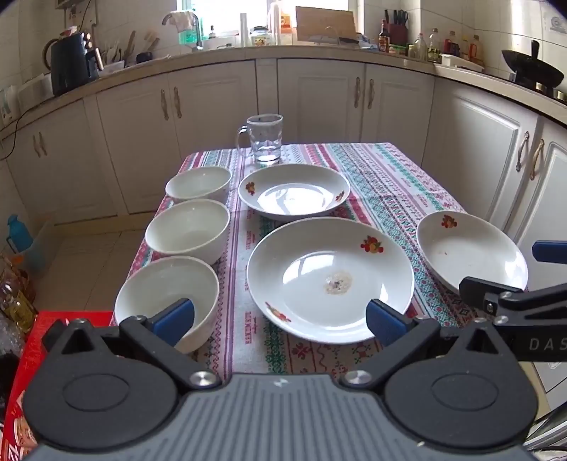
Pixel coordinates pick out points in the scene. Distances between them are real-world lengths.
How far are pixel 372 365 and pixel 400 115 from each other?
1283 millimetres

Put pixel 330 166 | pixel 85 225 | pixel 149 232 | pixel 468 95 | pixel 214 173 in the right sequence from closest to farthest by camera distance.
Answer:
pixel 149 232 < pixel 214 173 < pixel 330 166 < pixel 468 95 < pixel 85 225

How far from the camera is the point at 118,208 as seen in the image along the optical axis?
4.049 feet

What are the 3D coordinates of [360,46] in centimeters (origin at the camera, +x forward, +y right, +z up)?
(116.7, 45.3, 110.4)

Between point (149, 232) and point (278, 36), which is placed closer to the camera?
point (149, 232)

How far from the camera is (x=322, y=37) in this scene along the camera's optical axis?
113.5cm

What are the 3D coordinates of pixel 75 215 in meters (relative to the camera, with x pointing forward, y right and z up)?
(1.206, -1.213, 0.144)

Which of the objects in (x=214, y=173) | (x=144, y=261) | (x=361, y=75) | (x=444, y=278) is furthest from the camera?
(x=361, y=75)

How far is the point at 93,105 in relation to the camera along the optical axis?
0.87 meters

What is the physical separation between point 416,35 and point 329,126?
82.2 centimetres

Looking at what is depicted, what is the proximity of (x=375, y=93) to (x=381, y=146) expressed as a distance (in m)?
0.54

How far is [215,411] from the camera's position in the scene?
0.04 metres

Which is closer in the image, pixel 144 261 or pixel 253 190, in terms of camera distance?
pixel 144 261

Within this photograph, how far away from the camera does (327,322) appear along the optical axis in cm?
25.7

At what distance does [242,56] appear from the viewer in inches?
33.21

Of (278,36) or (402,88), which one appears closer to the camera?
(402,88)

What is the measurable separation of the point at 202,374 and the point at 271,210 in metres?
0.36

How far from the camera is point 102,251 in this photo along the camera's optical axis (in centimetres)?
119.4

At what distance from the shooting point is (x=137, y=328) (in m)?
0.08

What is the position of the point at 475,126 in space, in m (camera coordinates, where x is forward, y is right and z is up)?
(0.762, 0.762, 0.445)

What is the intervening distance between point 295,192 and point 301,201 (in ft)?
0.10

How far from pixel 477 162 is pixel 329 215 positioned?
84.0 centimetres

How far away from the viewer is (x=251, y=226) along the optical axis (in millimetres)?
394
